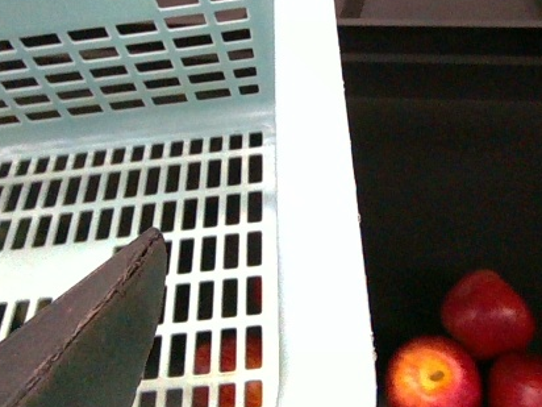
<question>Am I, at my fingertips, closer than 60 cm to the red-blushed fruit at x=434, y=394? Answer yes or no.</question>
<answer>Yes</answer>
<question>With respect to the gripper, is the basket at x=113, y=87 located on the left or on the right?</question>
<answer>Left</answer>
<question>How far forward must the end effector still travel before its fingertips draw even with the basket at x=113, y=87? Roughly is fine.</question>
<answer>23 cm</answer>
